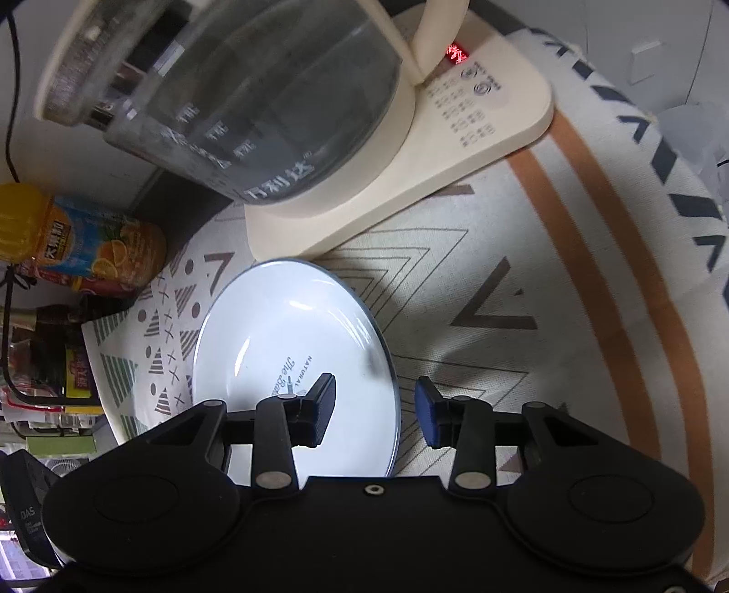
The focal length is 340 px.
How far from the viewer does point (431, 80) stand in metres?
0.178

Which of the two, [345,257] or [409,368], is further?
[345,257]

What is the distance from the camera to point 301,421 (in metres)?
0.095

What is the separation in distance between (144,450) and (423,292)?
15.6cm

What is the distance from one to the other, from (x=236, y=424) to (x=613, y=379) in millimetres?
161

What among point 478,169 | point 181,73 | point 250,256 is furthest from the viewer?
point 250,256

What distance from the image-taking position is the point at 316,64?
0.111m

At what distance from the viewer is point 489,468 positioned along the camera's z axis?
0.060 metres

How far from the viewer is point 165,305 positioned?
32.3 cm

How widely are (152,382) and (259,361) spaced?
7.99 inches

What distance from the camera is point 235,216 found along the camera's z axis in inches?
10.66

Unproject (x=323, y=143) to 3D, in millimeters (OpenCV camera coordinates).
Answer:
(-23, -72, 143)

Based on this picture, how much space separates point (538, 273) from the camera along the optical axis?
0.520 ft

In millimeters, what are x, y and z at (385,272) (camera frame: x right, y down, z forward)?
(6, -17, 198)

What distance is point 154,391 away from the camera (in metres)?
0.319

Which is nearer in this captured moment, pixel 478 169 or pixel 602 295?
pixel 602 295

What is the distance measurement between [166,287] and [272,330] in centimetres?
19.0

